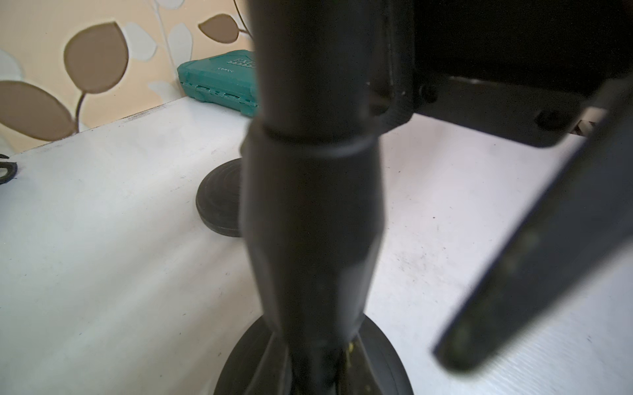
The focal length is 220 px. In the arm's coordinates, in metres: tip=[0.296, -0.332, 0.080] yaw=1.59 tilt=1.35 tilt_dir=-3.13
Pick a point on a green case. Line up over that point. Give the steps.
Green case: pixel (218, 78)
Where the gripper would land: (314, 372)
Error right in the image ≈ -0.171 m
Error up in the image ≈ 0.384 m
Image right, in the arm's axes = (cos(yaw), sin(yaw)) = (cos(1.59), sin(1.59)) = (-0.019, 1.000)
Image up, in the arm's axes = (-sin(yaw), cos(yaw)) = (-1.000, -0.019)
Move = error right · image right + error up · image up = -0.171 · (-0.019, 1.000) + 0.384 · (-1.000, -0.019) = (-0.381, -0.178) m
New position = tip + move = (0.296, -0.332) + (-0.381, -0.178) = (-0.085, -0.510) m
Length of the move = √((-0.381)² + (-0.178)²) = 0.421 m
Lined up before the move (within 0.02 m)? 0.421 ≥ 0.02, so no
